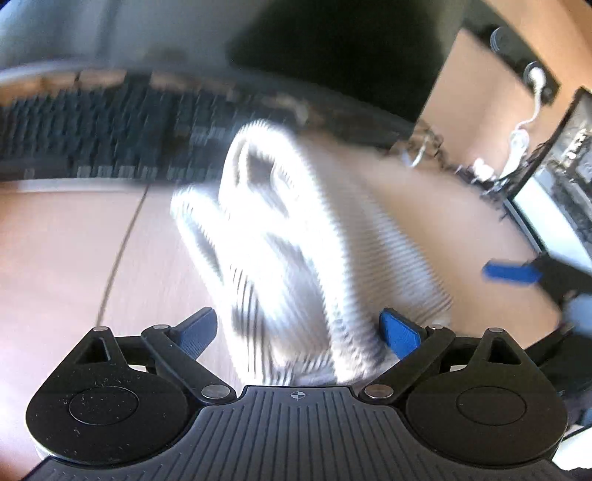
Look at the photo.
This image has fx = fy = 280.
How much distance separates the camera from the point at 271,353? Reply in plain English. -> Looks like 11.2 cm.
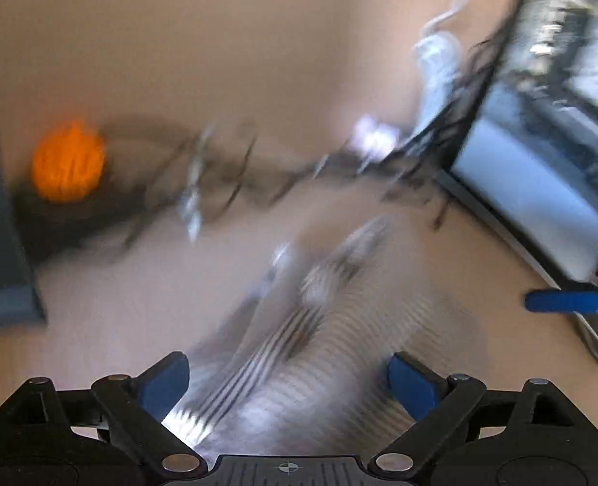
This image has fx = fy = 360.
How much distance separates the camera from the point at 62,118? Reply in plain English. -> Looks like 22.9 cm.
